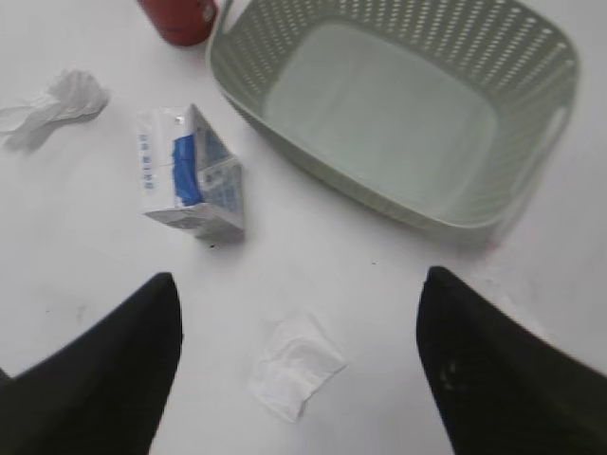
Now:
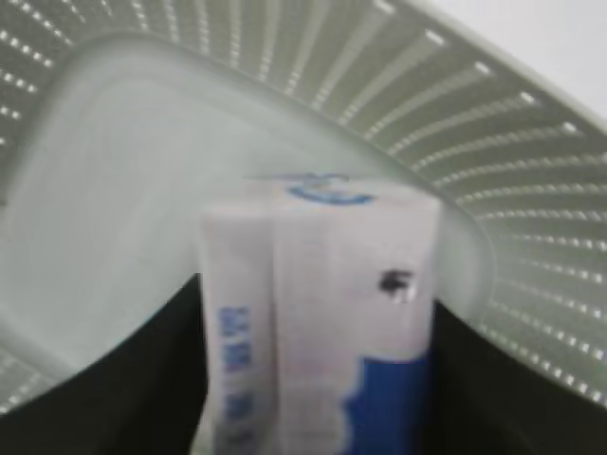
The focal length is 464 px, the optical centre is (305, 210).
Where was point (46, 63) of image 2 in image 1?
[304, 24]
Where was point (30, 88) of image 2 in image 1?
[296, 33]
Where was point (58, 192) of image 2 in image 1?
[298, 79]
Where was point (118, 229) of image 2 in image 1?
[320, 96]
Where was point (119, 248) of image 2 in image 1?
[320, 104]
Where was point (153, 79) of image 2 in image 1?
[341, 36]
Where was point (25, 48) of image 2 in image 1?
[301, 15]
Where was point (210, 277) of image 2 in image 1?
moved
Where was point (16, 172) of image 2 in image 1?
[284, 68]
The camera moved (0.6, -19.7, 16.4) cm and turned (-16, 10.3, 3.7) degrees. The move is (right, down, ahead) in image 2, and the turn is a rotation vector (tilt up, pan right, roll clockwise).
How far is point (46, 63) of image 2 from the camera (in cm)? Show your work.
Match in image 1: (304, 24)
Lens distortion: small
Without the rotation = (304, 24) rotated by (16, -10.3, -3.7) degrees = (192, -154)
Parallax in y = -154 - 63 = -217 px
Pixels from centre = -154 - 210 = -364 px
Depth = (focal length * move down - pixels from centre * move ahead) / parallax = (464 * (-19.7) - (-364) * 16.4) / (-217) = (-9140.8 - (-5969.6)) / (-217) = -3171.2 / (-217) = 14.6 cm
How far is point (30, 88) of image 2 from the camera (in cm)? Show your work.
Match in image 1: (296, 33)
Lens distortion: small
Without the rotation = (296, 33) rotated by (16, -10.3, -3.7) degrees = (183, -141)
Parallax in y = -141 - 88 = -229 px
Pixels from centre = -141 - 210 = -351 px
Depth = (focal length * move down - pixels from centre * move ahead) / parallax = (464 * (-19.7) - (-351) * 16.4) / (-229) = (-9140.8 - (-5756.4)) / (-229) = -3384.4 / (-229) = 14.8 cm
